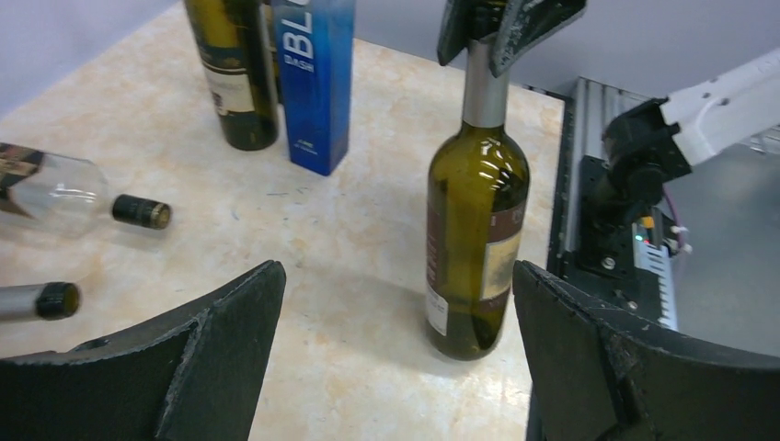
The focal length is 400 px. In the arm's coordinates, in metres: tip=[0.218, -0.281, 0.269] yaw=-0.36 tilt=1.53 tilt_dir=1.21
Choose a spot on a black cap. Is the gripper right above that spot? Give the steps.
Black cap: pixel (139, 211)
Where the gripper would land: (378, 419)
Gap right in the picture ≈ -0.245 m
Gap up in the picture ≈ 0.172 m
Picture right, in the arm's axes = (cos(yaw), sin(yaw)) = (cos(-0.36), sin(-0.36)) = (0.936, -0.352)
Picture up, in the arm's axes = (-sin(yaw), cos(yaw)) = (0.352, 0.936)
Move = gap right × picture right + gap up × picture up = -0.245 × (0.936, -0.352) + 0.172 × (0.352, 0.936) = (-0.169, 0.247) m
New position = tip + move = (0.218, -0.281) + (-0.169, 0.247) = (0.049, -0.034) m
Length of the move = √((-0.169)² + 0.247²) = 0.299 m
Lined up (within 0.02 m)? 0.299 ≥ 0.02, so no
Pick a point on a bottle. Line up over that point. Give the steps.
Bottle: pixel (477, 172)
Where the gripper would land: (378, 419)
Gap right in the picture ≈ 0.057 m
Gap up in the picture ≈ 0.110 m
Picture right, in the arm's axes = (cos(yaw), sin(yaw)) = (cos(-0.36), sin(-0.36)) = (0.936, -0.352)
Picture up, in the arm's axes = (-sin(yaw), cos(yaw)) = (0.352, 0.936)
Move = gap right × picture right + gap up × picture up = 0.057 × (0.936, -0.352) + 0.110 × (0.352, 0.936) = (0.092, 0.083) m
New position = tip + move = (0.218, -0.281) + (0.092, 0.083) = (0.310, -0.198) m
Length of the move = √(0.092² + 0.083²) = 0.124 m
Lined up already (within 0.02 m)? 0.124 ≥ 0.02, so no
